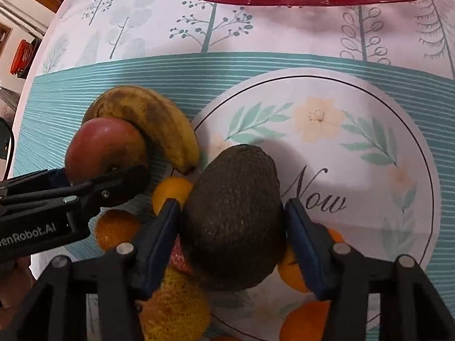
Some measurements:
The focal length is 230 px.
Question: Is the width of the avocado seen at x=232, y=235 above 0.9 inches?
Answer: Yep.

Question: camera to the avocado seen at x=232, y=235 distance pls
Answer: 3.8 inches.

